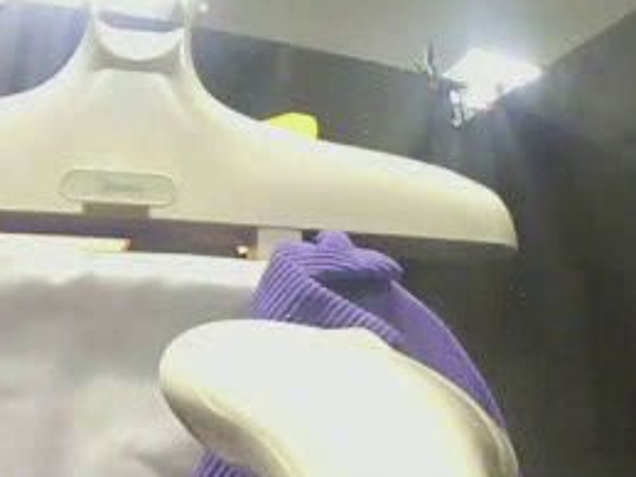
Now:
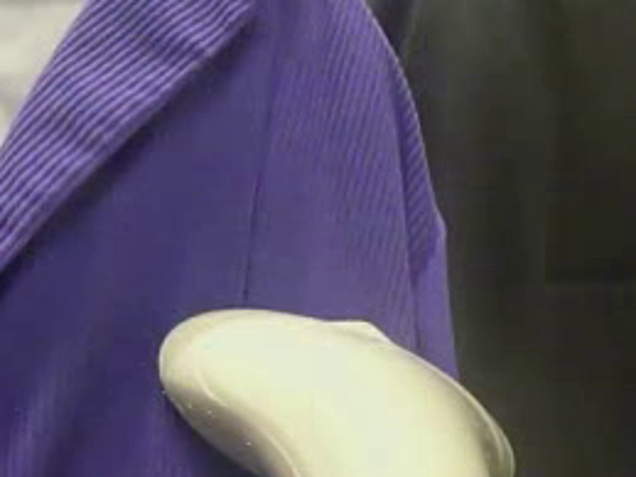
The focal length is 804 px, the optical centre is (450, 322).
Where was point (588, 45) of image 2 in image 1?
[605, 221]
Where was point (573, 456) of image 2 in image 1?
out of view
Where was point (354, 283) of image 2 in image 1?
out of view
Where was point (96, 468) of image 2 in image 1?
out of view
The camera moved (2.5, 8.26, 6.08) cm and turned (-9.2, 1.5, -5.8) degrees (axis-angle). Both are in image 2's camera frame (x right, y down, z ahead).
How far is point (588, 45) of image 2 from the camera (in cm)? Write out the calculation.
In image 1: (605, 221)
Lens distortion: too large to triangulate
Depth by eye ≈ 79.2 cm
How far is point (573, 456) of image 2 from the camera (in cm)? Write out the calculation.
In image 1: out of view, so can't triangulate
Depth by eye ≈ 70.4 cm
